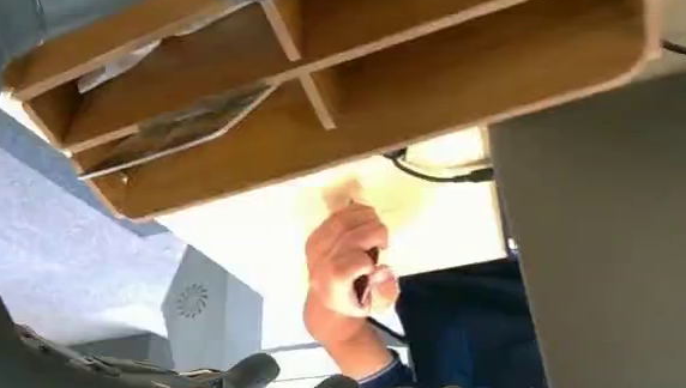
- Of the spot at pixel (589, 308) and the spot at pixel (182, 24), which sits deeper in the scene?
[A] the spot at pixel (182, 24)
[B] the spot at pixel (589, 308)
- [B] the spot at pixel (589, 308)
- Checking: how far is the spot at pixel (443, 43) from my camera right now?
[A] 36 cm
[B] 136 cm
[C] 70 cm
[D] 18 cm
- [D] 18 cm
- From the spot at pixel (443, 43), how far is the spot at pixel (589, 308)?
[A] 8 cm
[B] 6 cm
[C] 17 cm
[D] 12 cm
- [D] 12 cm
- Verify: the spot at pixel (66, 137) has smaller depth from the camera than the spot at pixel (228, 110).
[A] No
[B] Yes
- [A] No
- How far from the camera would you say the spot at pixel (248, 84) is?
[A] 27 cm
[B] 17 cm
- [B] 17 cm
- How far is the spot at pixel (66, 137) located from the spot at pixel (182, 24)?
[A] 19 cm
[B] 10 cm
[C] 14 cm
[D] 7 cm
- [D] 7 cm
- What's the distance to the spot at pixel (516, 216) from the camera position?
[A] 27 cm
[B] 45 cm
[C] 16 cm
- [A] 27 cm
